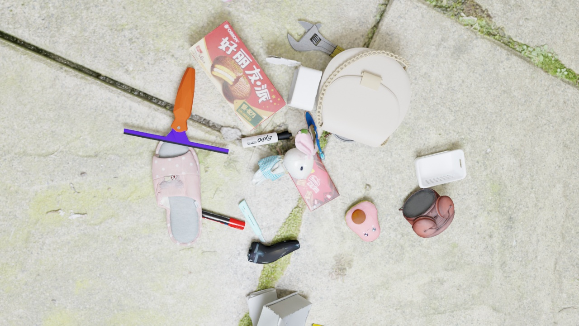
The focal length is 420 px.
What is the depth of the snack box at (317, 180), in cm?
107.5
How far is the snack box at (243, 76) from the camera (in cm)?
98.4
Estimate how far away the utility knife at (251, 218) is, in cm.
108.2
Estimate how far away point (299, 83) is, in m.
0.92
